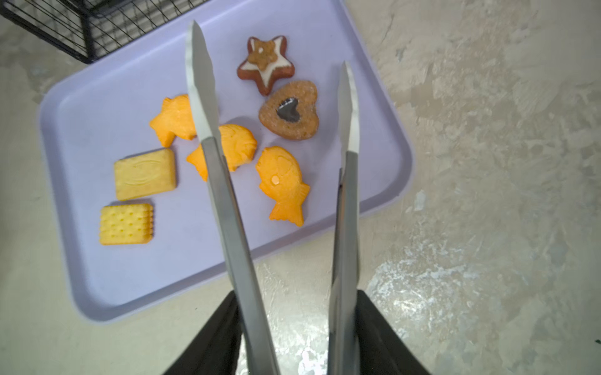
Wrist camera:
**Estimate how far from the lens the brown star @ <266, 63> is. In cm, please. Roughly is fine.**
19 cm

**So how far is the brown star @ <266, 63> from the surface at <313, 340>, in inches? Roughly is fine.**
9 in

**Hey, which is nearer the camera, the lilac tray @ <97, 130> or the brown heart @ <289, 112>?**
the brown heart

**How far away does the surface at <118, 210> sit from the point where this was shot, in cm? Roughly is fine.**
19 cm

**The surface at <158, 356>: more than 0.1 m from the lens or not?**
yes

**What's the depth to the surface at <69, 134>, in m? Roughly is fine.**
0.22 m

